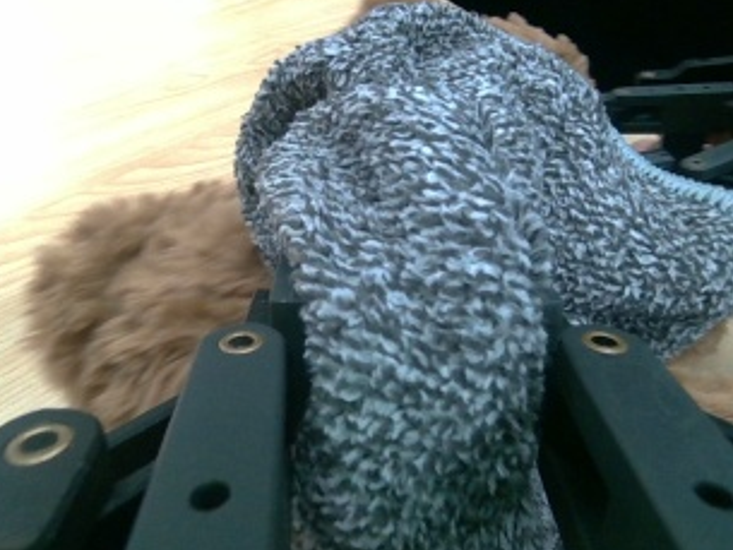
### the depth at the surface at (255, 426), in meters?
roughly 0.061 m

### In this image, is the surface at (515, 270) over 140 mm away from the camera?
no

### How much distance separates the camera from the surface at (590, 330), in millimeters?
roughly 81 mm

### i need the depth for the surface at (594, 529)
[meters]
roughly 0.067 m

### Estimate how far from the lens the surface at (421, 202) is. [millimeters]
roughly 83 mm

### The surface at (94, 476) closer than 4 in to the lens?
yes

